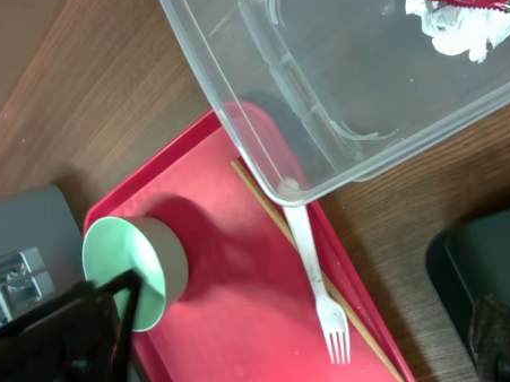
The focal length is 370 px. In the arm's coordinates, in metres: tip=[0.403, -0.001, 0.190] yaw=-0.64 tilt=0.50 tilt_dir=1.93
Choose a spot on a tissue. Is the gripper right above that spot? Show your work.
Tissue: pixel (455, 29)
Going straight down, the gripper lands at: (408, 185)
Error right in the picture ~ 0.027 m
Error up in the picture ~ 0.103 m
Picture right, in the arm's axes = (cos(yaw), sin(yaw)) = (cos(-0.64), sin(-0.64)) = (0.802, -0.597)
Picture up, in the arm's axes = (-sin(yaw), cos(yaw)) = (0.597, 0.802)
Move = error right * picture right + error up * picture up = 0.027 * (0.802, -0.597) + 0.103 * (0.597, 0.802) = (0.083, 0.066) m
Target = tip + move = (0.403, -0.001) + (0.083, 0.066) = (0.486, 0.065) m
Distance to move = sqrt(0.083**2 + 0.066**2) = 0.106 m
Lined up (within 0.02 m)? 0.106 >= 0.02, so no
